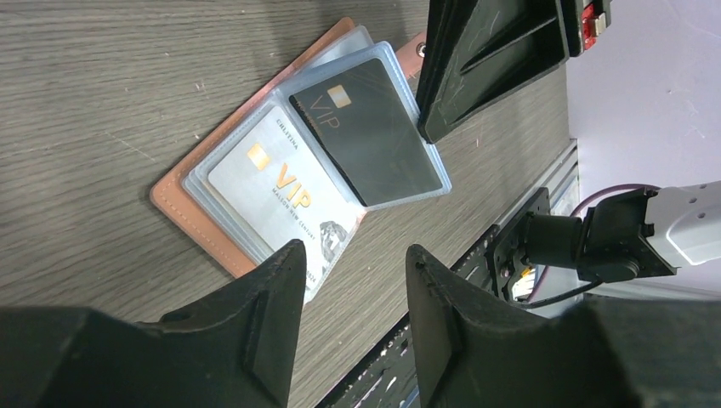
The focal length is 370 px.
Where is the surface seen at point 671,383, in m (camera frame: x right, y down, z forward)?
(0.026, 0.015, 0.030)

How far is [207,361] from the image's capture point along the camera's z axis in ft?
0.179

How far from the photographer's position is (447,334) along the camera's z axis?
0.077m

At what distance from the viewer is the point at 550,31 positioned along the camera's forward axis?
0.171m

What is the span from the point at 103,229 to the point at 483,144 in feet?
1.114

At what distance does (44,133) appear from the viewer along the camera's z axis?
12.7 cm

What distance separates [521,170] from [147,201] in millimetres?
436

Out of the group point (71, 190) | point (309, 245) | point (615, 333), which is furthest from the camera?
point (309, 245)

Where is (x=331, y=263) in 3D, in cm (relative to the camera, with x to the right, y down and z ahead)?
(-1.7, 3.2, 21.0)

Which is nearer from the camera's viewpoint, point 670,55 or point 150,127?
point 150,127

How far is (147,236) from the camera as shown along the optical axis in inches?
6.00

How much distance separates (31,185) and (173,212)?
4.6cm

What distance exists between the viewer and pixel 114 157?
0.142 meters

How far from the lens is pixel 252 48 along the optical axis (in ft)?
0.601

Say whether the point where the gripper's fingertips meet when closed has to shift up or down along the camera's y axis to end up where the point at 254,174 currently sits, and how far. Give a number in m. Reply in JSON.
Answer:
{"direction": "up", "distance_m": 0.033}

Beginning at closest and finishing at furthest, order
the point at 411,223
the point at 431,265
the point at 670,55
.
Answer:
the point at 431,265 < the point at 411,223 < the point at 670,55

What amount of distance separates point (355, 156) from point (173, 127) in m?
0.090

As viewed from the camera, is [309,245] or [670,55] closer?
[309,245]

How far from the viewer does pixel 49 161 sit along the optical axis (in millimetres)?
128

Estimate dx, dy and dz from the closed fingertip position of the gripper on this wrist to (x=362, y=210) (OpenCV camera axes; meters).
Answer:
(0.004, -0.015, 0.080)

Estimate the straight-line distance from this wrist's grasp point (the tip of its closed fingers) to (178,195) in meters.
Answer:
0.078

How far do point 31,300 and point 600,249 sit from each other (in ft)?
1.430

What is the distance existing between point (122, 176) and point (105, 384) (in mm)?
130

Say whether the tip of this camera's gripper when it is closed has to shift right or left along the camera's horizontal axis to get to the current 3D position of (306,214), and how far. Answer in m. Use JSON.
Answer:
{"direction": "left", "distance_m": 0.026}

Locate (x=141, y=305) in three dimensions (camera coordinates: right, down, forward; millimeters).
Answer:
(-91, 41, 152)

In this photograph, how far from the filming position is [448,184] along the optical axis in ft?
0.654

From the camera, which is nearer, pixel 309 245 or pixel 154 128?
pixel 154 128
